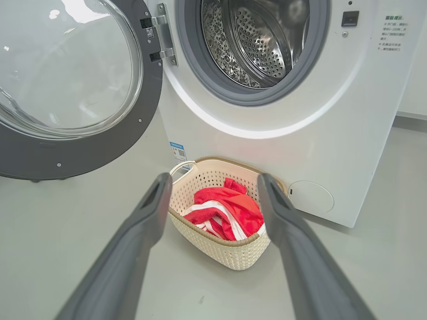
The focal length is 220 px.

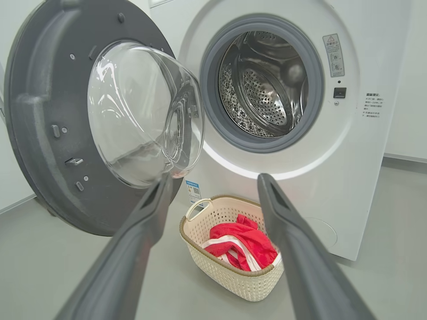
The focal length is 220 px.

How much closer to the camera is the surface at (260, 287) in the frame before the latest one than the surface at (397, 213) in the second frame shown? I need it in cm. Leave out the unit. 25.8
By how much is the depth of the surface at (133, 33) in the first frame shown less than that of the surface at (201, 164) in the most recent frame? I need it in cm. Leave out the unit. 27.8
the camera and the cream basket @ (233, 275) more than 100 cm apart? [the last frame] no
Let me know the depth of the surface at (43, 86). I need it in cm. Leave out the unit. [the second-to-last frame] 31.3
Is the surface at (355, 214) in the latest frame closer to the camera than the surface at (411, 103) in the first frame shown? yes
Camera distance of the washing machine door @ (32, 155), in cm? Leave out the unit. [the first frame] 35.5
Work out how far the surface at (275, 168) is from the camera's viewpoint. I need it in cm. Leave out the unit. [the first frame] 50.6
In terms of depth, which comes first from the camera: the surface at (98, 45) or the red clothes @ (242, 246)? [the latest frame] surface at (98, 45)
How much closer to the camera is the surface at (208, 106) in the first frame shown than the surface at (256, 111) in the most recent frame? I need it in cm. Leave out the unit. 31.7
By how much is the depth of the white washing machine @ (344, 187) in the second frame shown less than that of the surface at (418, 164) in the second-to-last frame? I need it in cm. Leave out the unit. 19.9
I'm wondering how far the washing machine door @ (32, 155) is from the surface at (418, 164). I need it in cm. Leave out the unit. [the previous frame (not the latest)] 97.9
